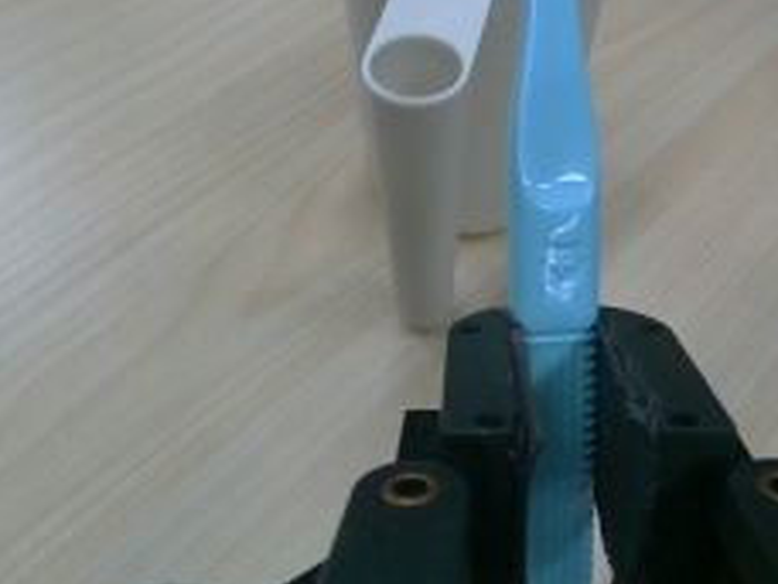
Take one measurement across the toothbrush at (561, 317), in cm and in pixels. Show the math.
True size ≈ 1.1 cm
Edges: (513, 317), (595, 317)
Size in the image = 595 − 513 = 82 px
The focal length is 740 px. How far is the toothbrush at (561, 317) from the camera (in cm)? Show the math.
Depth = focal length × true size ÷ size in the image = 740 × 1.1 ÷ 82 = 9.9 cm
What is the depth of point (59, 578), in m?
0.186
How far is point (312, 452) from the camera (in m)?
0.209
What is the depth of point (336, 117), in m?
0.281
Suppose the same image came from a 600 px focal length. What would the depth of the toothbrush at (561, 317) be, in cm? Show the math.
Depth = focal length × true size ÷ size in the image = 600 × 1.1 ÷ 82 = 8.0 cm
